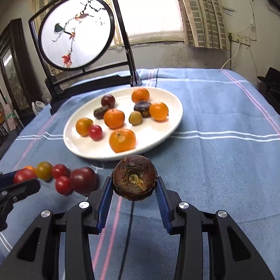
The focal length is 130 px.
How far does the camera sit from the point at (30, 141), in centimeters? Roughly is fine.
33 cm
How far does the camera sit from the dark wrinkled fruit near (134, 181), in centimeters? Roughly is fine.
11 cm
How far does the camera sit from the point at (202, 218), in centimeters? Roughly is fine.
7 cm
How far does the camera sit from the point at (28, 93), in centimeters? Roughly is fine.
106 cm
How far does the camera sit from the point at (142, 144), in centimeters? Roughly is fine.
23 cm
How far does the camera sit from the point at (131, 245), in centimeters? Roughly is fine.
12 cm
